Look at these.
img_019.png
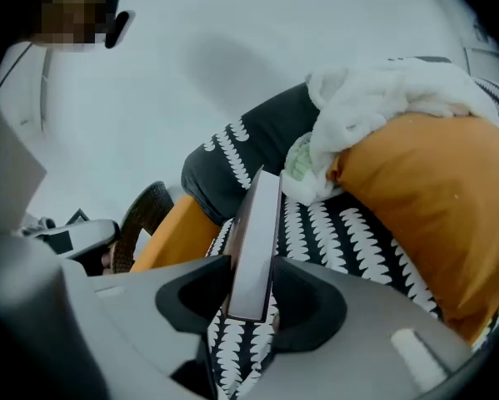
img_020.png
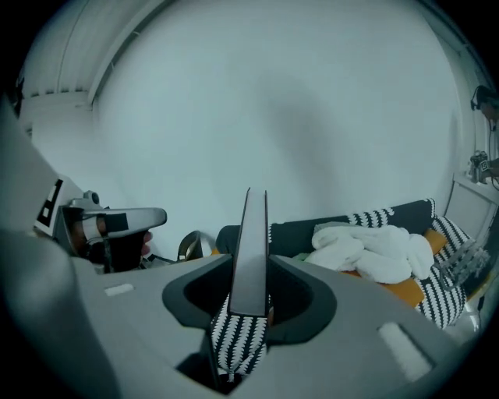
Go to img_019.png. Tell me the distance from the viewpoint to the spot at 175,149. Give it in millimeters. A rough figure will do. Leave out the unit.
497

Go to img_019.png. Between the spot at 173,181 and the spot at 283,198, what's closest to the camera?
spot at 283,198

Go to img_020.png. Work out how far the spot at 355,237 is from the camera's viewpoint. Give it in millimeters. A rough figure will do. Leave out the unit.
403

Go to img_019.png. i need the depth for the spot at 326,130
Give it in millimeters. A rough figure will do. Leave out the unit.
194

